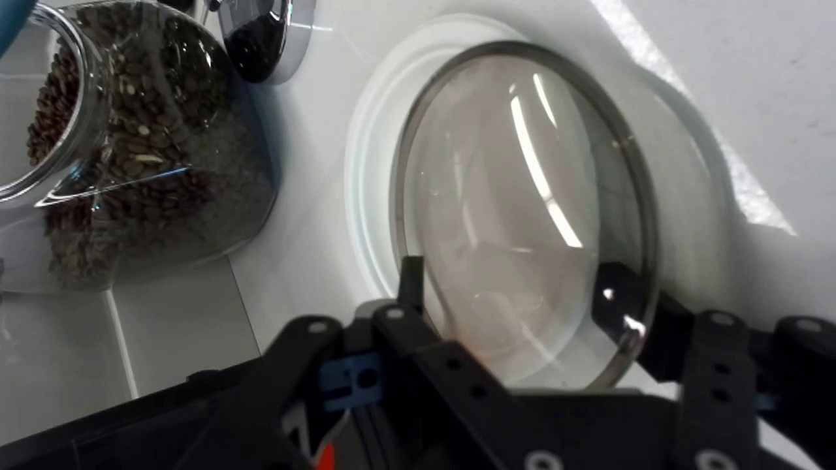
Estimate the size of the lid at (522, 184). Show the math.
True size ≈ 12.6 cm
Opposite edges: (519, 42), (528, 379)
Size in pixels = √((528 - 519)² + (379 - 42)²) = 337 px
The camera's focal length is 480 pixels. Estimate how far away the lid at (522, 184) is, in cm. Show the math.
Distance from the camera = focal length × true size / size in pixels = 480 × 12.6 / 337 = 17.9 cm
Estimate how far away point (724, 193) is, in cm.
13.5
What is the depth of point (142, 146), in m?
0.282
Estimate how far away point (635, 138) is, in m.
0.150
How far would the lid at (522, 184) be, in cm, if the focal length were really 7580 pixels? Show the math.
Distance from the camera = focal length × true size / size in pixels = 7580 × 12.6 / 337 = 283.4 cm
